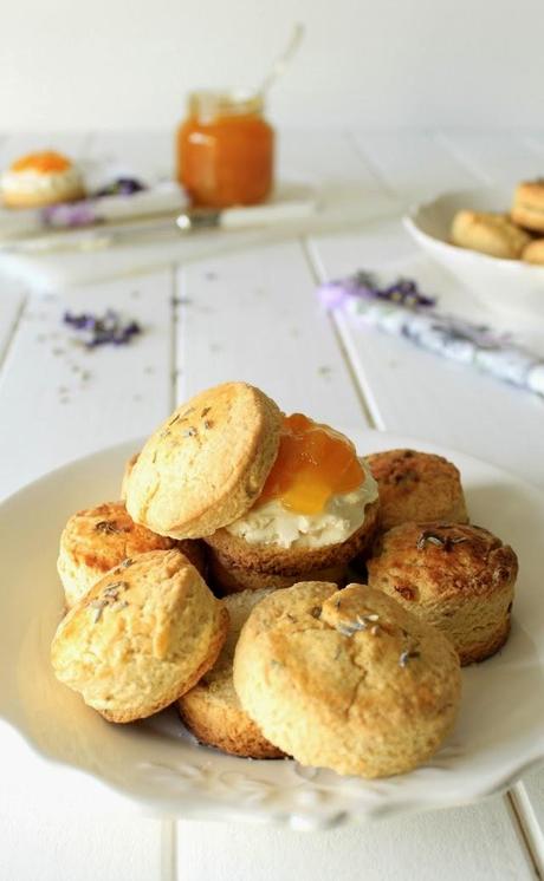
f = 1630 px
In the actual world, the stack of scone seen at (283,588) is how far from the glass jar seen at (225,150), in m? Close to 0.491 metres.
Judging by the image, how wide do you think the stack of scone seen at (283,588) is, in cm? About 14.1 centimetres.
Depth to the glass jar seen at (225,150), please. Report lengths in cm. Around 95.8 centimetres.
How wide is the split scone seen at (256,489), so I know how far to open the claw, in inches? That'd be about 2.3 inches.
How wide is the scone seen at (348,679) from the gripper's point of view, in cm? That'd be about 6.5 centimetres.
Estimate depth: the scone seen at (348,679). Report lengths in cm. Depth: 46.5 centimetres.
